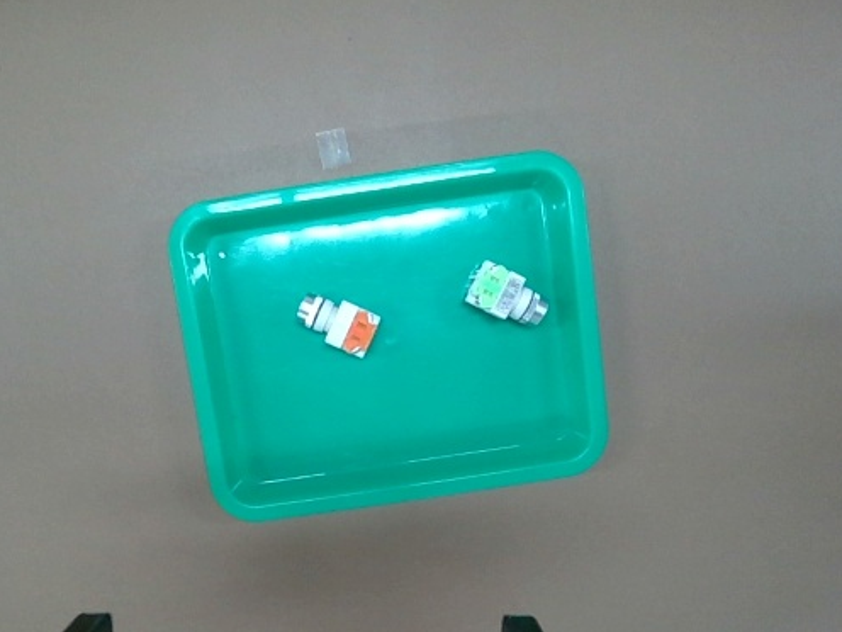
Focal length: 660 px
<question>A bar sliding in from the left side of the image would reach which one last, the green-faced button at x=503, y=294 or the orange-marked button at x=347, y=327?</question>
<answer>the green-faced button</answer>
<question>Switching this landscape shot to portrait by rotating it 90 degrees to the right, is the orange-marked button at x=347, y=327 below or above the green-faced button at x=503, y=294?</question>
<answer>above</answer>
